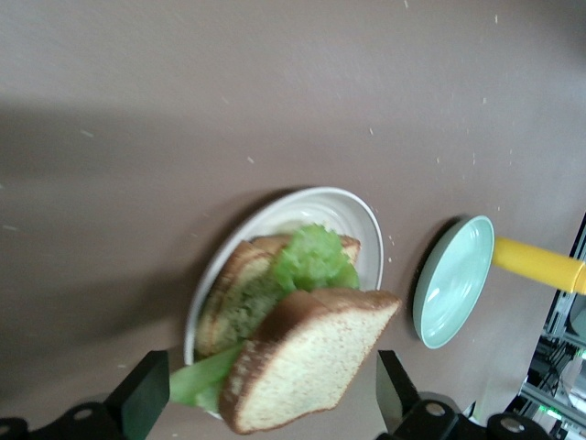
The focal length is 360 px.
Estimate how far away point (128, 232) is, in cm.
20.0
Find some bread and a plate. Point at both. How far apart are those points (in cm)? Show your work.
Bread: pixel (294, 370), depth ≈ 22.3 cm
Plate: pixel (454, 270), depth ≈ 52.5 cm
Offset across the image ≈ 23.8 cm
Depth offset = 52.5 - 22.3 = 30.2 cm
Distance = sqrt(offset across the image^2 + depth offset^2) = sqrt(23.8^2 + 30.2^2) = 38.5 cm
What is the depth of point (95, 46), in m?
0.165
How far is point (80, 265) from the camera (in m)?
0.188
